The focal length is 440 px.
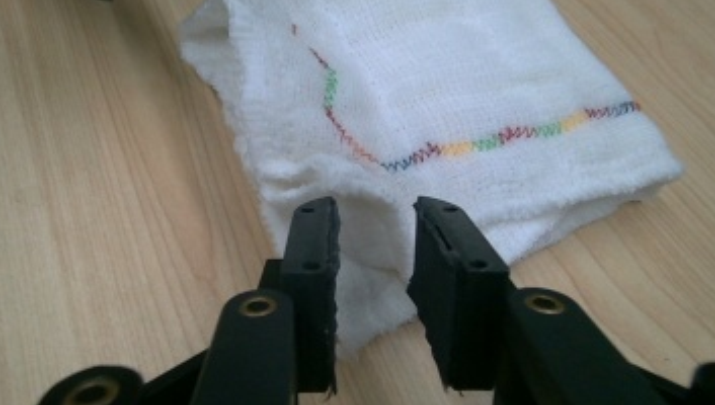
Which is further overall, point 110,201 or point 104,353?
point 110,201

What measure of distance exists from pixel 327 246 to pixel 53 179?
115mm

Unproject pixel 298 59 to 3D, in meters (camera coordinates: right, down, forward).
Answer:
(-0.017, -0.042, 0.128)

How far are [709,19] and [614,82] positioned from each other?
129mm

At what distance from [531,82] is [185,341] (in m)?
0.137

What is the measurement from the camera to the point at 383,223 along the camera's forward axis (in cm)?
9.8

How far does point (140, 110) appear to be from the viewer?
15.7 cm

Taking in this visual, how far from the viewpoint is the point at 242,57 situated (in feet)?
0.385

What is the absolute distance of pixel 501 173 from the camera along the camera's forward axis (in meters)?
0.140

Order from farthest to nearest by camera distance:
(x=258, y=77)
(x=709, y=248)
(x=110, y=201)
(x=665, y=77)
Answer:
1. (x=665, y=77)
2. (x=709, y=248)
3. (x=110, y=201)
4. (x=258, y=77)

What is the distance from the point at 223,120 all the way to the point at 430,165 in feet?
0.254

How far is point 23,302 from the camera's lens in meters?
0.122

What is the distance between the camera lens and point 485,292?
72 millimetres

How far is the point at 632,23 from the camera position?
0.725 ft

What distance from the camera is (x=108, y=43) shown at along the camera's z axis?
6.70 inches

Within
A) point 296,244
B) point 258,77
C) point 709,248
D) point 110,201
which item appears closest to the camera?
point 296,244

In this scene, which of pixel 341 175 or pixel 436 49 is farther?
pixel 436 49

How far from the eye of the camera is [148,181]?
0.145m

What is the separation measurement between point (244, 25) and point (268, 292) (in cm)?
8.1

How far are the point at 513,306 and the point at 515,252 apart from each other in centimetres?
7.3

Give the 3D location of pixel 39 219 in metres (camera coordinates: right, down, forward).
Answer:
(-0.100, 0.005, 0.133)

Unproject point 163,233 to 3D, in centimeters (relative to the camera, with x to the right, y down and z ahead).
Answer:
(-6.2, 1.0, 13.7)

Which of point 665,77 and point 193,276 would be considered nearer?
point 193,276
